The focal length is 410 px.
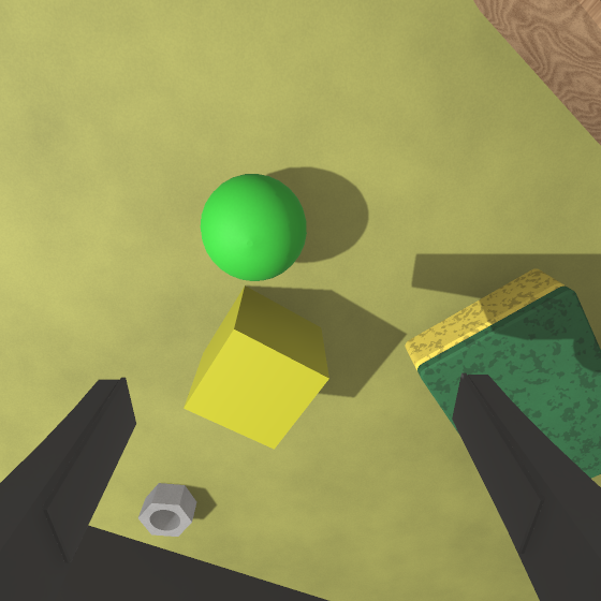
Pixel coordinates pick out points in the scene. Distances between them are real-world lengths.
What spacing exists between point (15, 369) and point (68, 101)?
130mm

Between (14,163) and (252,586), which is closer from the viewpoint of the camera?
(14,163)

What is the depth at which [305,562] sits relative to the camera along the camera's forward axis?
10.57 inches

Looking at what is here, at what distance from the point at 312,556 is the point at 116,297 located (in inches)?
8.10

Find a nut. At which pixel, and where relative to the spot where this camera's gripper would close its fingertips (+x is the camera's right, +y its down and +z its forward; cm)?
[165, 518], offset (-7.7, 10.4, 14.4)

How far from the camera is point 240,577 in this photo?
37.4cm

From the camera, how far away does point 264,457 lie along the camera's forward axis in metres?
0.230

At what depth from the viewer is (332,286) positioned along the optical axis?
7.42 inches

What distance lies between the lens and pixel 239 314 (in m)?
0.161

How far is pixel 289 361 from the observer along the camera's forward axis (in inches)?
6.12

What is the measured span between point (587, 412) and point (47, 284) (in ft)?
0.824

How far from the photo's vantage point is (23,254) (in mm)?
178

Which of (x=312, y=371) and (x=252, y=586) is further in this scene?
(x=252, y=586)

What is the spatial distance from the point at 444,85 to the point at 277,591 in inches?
16.65

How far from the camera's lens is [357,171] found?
16.8cm

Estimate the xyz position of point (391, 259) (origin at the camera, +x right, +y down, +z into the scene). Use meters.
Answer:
(0.041, -0.018, 0.184)

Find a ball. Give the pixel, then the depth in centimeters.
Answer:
(253,226), 13.7 centimeters

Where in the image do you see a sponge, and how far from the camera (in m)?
(524, 360), 0.175 m

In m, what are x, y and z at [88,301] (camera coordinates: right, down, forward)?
(-0.097, 0.000, 0.188)

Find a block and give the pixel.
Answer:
(259, 369)

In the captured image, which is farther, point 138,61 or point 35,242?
point 35,242
